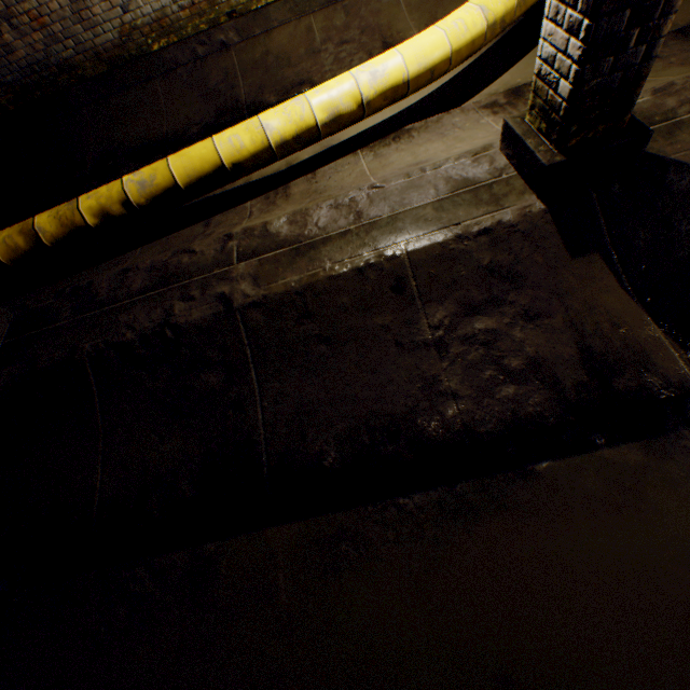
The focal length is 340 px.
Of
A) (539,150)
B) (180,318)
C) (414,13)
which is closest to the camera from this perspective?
(539,150)

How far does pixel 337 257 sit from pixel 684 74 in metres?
3.10

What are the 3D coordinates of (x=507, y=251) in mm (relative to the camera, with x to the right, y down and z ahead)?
(1076, -618, 2287)

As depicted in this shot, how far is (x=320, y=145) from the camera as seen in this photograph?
415 cm

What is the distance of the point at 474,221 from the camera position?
235cm

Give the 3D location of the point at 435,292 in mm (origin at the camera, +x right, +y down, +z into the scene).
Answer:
(611, -355, 2342)

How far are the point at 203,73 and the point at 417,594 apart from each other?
6853 millimetres

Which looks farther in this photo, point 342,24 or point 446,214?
point 342,24

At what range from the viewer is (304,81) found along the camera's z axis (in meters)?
4.78

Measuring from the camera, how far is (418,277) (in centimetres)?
235

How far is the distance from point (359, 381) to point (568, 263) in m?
1.56

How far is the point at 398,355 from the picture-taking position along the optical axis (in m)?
2.31

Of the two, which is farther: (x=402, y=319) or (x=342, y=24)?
(x=342, y=24)

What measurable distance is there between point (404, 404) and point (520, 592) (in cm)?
109

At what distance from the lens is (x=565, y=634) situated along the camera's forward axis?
1.61 m

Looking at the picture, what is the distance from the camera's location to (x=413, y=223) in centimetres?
248

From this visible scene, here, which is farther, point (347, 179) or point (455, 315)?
point (347, 179)

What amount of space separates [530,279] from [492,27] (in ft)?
9.96

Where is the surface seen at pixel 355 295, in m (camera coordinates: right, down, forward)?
(0.07, -0.34, 2.40)

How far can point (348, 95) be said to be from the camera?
3.27 metres

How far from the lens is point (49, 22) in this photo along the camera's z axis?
4.73 m

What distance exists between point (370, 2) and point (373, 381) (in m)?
5.74

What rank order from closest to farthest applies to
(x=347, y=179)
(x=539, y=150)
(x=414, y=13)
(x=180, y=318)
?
(x=539, y=150) → (x=180, y=318) → (x=347, y=179) → (x=414, y=13)
